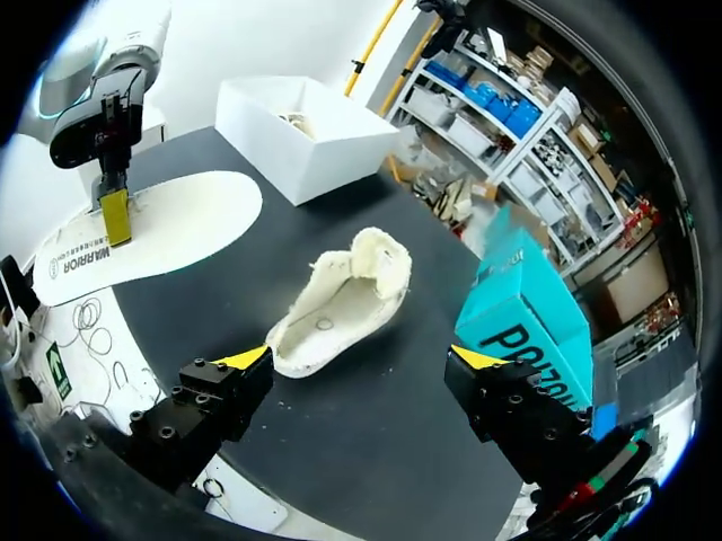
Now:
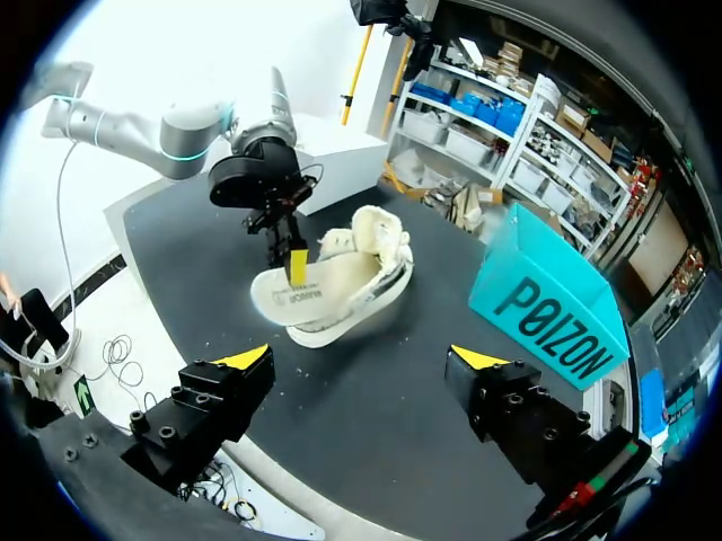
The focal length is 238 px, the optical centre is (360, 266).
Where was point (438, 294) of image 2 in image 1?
[426, 318]
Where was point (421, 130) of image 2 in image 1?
[427, 109]
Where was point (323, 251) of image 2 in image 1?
[314, 277]
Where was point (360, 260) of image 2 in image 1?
[355, 288]
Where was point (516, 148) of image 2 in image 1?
[520, 150]
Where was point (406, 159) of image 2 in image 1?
[405, 135]
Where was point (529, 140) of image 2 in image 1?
[536, 146]
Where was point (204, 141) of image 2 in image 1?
moved
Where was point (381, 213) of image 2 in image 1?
[388, 240]
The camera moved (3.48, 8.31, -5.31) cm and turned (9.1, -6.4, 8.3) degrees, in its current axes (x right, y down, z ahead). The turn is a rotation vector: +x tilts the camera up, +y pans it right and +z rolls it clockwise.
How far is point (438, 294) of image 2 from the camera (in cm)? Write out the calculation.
Same point in image 1: (426, 318)
Lens distortion: small
With the camera's turn undone = (426, 318) rotated by (-9.1, 6.4, -8.3) degrees = (470, 349)
Shift in y = 349 - 294 = 55 px
Pixels from centre = 349 - 266 = 83 px
Depth = (focal length × move down - pixels from centre × move ahead) / shift = (238 × 8.31 - 83 × (-5.31)) / 55 = (1977.78 - (-440.73)) / 55 = 2418.51 / 55 = 44.0 cm
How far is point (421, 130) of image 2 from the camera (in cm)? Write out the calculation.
Same point in image 1: (427, 109)
Lens distortion: too large to triangulate
Depth by eye ≈ 195.9 cm
